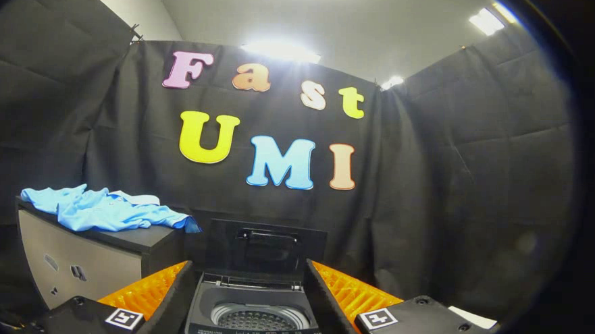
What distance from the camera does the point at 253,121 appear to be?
121.5cm

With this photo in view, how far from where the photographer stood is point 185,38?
2.110m

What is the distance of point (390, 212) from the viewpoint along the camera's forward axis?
120.5 cm

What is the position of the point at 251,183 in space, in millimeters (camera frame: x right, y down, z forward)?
(-239, 97, 1139)

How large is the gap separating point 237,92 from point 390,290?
157.8cm

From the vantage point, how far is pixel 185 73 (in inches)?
43.04

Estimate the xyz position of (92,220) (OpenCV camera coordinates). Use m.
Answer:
(-0.337, 0.102, 0.241)

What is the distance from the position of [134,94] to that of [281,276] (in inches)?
48.85

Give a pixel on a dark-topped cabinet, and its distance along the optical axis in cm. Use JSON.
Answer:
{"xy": [86, 260], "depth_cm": 20.7}

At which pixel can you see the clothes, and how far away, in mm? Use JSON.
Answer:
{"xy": [102, 209], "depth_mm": 313}

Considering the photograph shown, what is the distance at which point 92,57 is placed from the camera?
2.047 feet

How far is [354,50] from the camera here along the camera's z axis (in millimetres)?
2352

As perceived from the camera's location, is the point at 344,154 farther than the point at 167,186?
Yes

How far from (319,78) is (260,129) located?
635 mm

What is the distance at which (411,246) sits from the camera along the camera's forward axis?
3.318ft

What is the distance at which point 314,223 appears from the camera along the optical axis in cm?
120.5

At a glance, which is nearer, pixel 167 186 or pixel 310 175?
pixel 167 186

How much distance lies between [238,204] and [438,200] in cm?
106.2

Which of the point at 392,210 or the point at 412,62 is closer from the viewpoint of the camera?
the point at 392,210
